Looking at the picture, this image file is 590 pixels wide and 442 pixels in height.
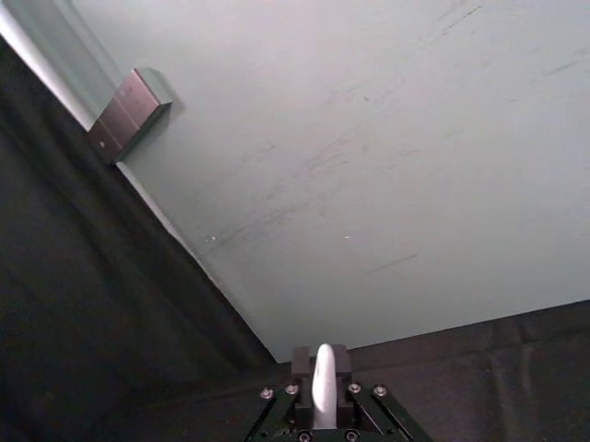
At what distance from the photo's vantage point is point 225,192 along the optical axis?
2.730ft

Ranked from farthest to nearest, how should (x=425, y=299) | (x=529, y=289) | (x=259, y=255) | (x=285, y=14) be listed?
(x=259, y=255) > (x=425, y=299) > (x=529, y=289) > (x=285, y=14)

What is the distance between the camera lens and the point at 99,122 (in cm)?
83.8

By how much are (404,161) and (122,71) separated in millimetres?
634

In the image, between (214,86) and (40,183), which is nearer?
(214,86)

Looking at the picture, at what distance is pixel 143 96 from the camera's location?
748mm

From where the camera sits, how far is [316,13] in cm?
58.3

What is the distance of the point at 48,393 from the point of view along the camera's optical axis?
77.5cm

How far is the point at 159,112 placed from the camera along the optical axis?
783mm

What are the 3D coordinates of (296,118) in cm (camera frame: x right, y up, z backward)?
(0.3, 19.3, -67.9)

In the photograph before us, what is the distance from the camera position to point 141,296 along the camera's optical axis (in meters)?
0.913

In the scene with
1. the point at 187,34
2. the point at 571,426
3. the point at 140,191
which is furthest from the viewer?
the point at 140,191

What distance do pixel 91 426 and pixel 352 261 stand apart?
69.1 centimetres

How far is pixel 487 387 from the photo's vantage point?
0.304 meters

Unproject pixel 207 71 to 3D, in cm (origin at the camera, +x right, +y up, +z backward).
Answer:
(-17.0, 29.5, -70.9)

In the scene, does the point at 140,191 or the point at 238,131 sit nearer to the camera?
the point at 238,131

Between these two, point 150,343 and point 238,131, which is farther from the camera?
point 150,343

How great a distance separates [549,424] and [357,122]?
0.501m

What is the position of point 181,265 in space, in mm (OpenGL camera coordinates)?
(-291, -114, -931)

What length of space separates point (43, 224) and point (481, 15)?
3.089 feet

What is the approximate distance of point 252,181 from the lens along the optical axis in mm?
786

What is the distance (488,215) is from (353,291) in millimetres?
322

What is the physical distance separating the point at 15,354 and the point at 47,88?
61.0 centimetres
